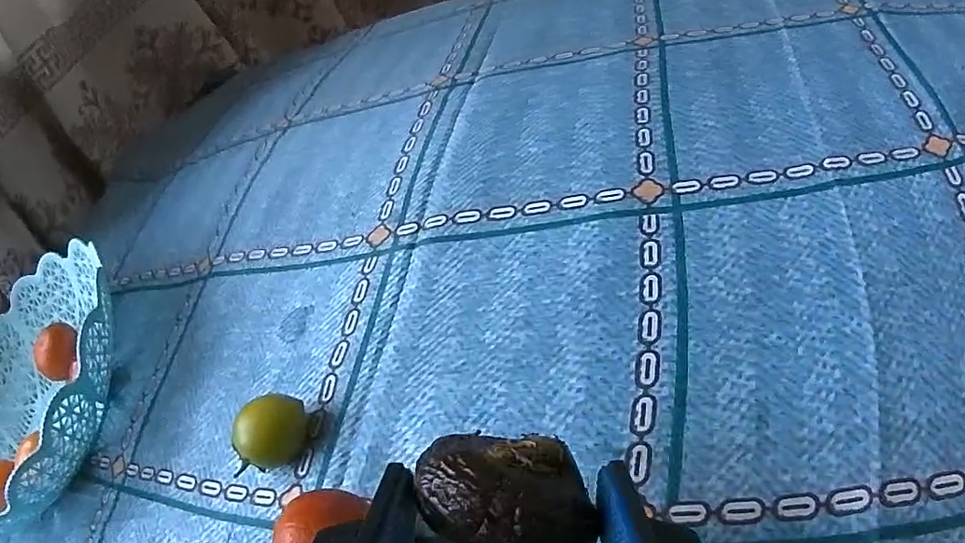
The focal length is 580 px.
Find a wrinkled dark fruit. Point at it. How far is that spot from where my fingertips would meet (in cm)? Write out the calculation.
Where the fingertips would meet: pixel (510, 490), depth ≈ 12.9 cm
Wrinkled dark fruit: pixel (508, 505), depth ≈ 10.4 cm
Forward = object depth - fingertip depth = 10.4 - 12.9 = -2.5 cm
Right of the fingertips ≈ -0.1 cm
Down from the fingertips ≈ -0.4 cm
Total distance = sqrt(forward^2 + right^2 + down^2) = sqrt((-2.5)^2 + (-0.1)^2 + (-0.4)^2) = 2.5 cm
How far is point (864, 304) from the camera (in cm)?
16.2
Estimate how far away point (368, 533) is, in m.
0.094
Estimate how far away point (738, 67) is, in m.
0.249
